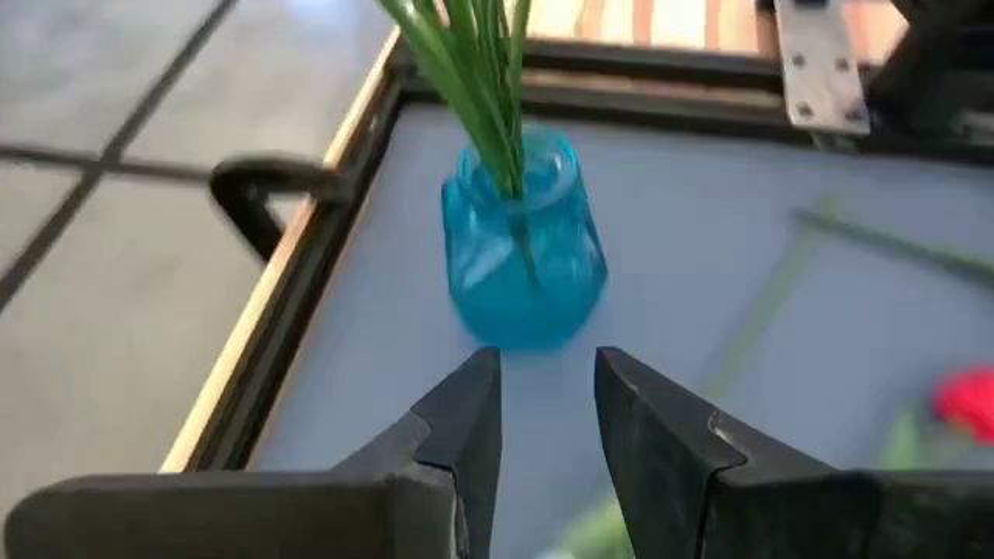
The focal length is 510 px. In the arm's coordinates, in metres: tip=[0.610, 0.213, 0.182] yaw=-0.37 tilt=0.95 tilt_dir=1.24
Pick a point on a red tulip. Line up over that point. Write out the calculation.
Red tulip: pixel (965, 395)
Spot straight below the gripper: (547, 512)
Offset right in the image ≈ 0.201 m
Offset up in the image ≈ 0.044 m
Image right, in the arm's axes = (cos(yaw), sin(yaw)) = (cos(-0.37), sin(-0.37)) = (0.932, -0.362)
Image up, in the arm's axes = (-sin(yaw), cos(yaw)) = (0.362, 0.932)
Move = offset right * image right + offset up * image up = 0.201 * (0.932, -0.362) + 0.044 * (0.362, 0.932) = (0.203, -0.032) m
Goal = tip + move = (0.610, 0.213) + (0.203, -0.032) = (0.813, 0.181) m
Distance to move = sqrt(0.203^2 + (-0.032)^2) = 0.206 m
Lined up already (within 0.02 m)? 0.206 >= 0.02, so no
